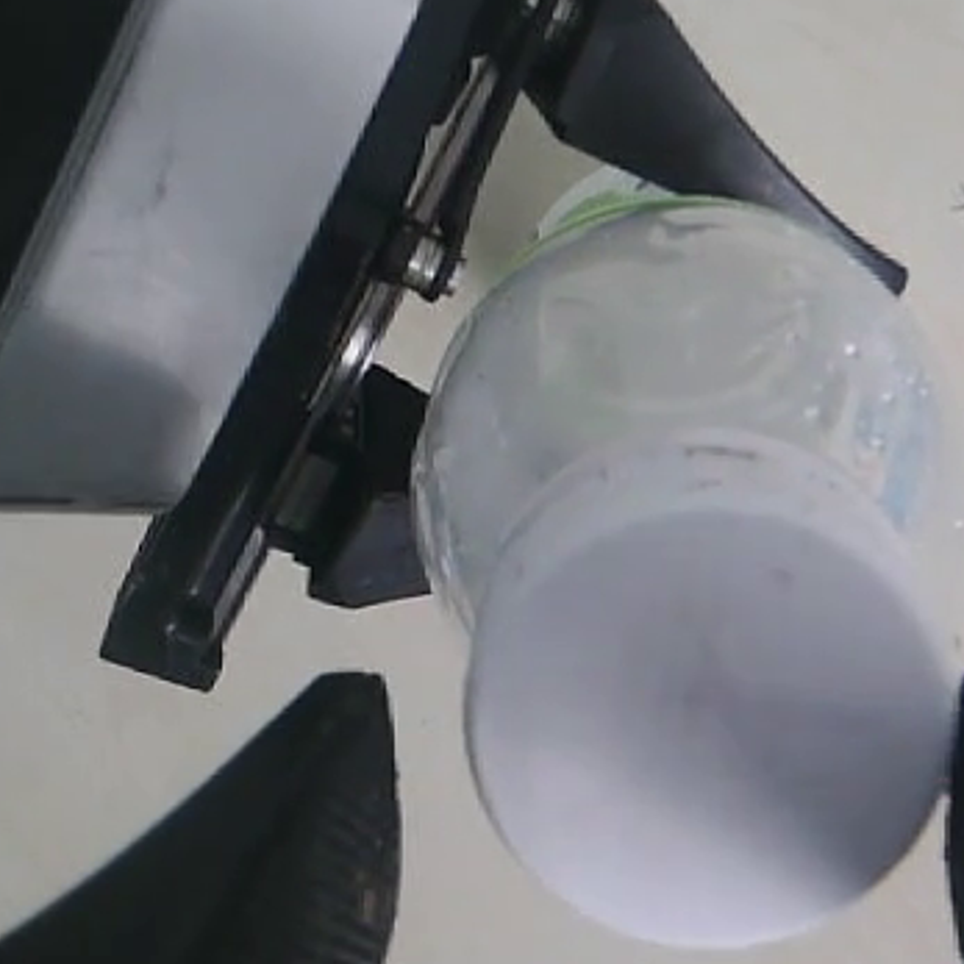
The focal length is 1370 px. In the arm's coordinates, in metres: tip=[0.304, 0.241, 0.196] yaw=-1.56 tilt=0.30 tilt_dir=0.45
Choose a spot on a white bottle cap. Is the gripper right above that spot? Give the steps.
White bottle cap: pixel (712, 715)
Where the gripper would land: (681, 775)
Offset right in the image ≈ 0.004 m
Offset up in the image ≈ 0.009 m
Image right, in the arm's axes = (cos(yaw), sin(yaw)) = (cos(-1.56), sin(-1.56)) = (0.011, -1.000)
Image up, in the arm's axes = (-sin(yaw), cos(yaw)) = (1.000, 0.011)
Move = offset right × image right + offset up × image up = 0.004 × (0.011, -1.000) + 0.009 × (1.000, 0.011) = (0.009, -0.004) m
Target = tip + move = (0.304, 0.241) + (0.009, -0.004) = (0.313, 0.237) m
Length of the move = √(0.009² + (-0.004)²) = 0.010 m
Lined up (within 0.02 m)? 0.010 < 0.02, so yes
